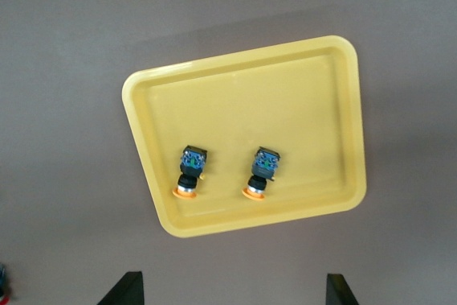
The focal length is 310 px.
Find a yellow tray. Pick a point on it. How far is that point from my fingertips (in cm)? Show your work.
Where the fingertips would meet: pixel (238, 280), depth ≈ 16.4 cm
Yellow tray: pixel (286, 97), depth ≈ 46.9 cm
Forward = object depth - fingertip depth = 46.9 - 16.4 = 30.5 cm
Right of the fingertips ≈ 5.2 cm
Down from the fingertips ≈ -16.4 cm
Straight-line distance = √(forward² + right² + down²) = √(30.5² + 5.2² + (-16.4)²) = 35.0 cm
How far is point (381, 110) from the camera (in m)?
0.48
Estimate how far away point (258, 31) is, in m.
0.44
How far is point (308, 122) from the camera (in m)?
0.48
